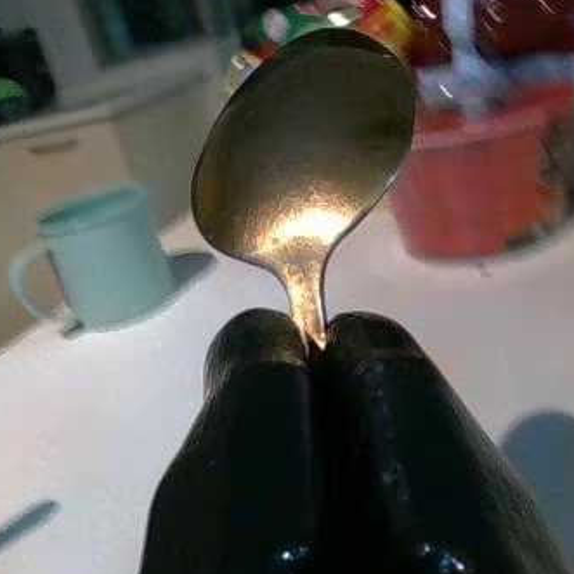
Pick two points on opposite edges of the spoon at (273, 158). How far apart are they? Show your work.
Real span ≈ 3.3 cm
Endpoints: (209, 130), (376, 204)
Apparent span = √((376 − 209)² + (204 − 130)²) = 183 px
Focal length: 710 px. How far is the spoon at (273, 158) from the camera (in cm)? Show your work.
Depth = focal length × real span / apparent span = 710 × 3.3 / 183 = 12.8 cm
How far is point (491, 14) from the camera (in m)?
0.443
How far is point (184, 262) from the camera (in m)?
0.558
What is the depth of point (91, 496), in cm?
30.6
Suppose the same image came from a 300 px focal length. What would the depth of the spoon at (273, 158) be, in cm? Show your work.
Depth = focal length × real span / apparent span = 300 × 3.3 / 183 = 5.4 cm
